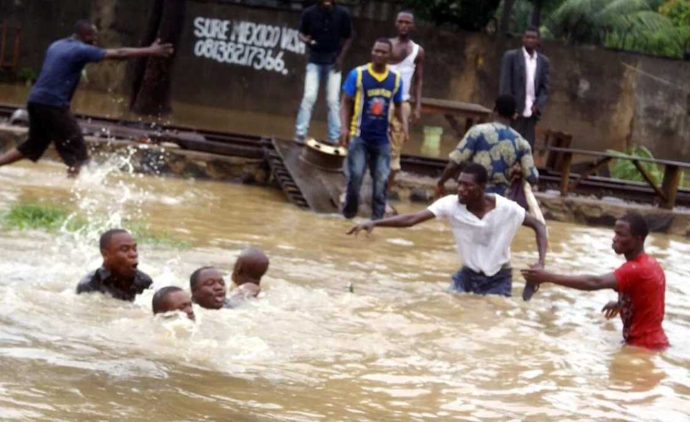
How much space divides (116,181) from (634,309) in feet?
24.5

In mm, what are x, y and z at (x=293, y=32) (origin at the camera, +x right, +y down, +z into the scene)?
(-984, -3413, 24516)

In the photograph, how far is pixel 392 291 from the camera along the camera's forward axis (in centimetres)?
1026

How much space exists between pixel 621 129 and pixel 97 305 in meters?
17.9

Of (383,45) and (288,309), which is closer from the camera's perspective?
(288,309)

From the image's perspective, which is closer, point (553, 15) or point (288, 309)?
point (288, 309)

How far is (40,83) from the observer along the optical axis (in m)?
12.4

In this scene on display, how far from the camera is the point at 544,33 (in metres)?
32.6

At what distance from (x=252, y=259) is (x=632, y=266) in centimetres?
269

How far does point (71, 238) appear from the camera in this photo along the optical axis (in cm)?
1079

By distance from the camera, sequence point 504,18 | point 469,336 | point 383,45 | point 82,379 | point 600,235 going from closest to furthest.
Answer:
point 82,379 < point 469,336 < point 383,45 < point 600,235 < point 504,18

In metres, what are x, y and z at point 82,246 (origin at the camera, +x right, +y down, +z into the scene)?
(-2.16, 0.30, 10.53)

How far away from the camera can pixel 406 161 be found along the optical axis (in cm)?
1700

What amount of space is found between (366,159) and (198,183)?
2.94 metres

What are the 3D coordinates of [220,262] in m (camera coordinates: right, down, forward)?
(-1.03, 0.43, 10.59)

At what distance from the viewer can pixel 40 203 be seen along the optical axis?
1229 centimetres

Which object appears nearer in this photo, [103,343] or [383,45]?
[103,343]

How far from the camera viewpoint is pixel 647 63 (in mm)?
24531

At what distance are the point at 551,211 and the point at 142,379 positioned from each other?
9.78 metres

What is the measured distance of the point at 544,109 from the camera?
80.2 ft

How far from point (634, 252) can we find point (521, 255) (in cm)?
446

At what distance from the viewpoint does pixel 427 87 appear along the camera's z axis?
24547 millimetres

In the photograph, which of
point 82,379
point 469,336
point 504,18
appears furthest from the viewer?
point 504,18
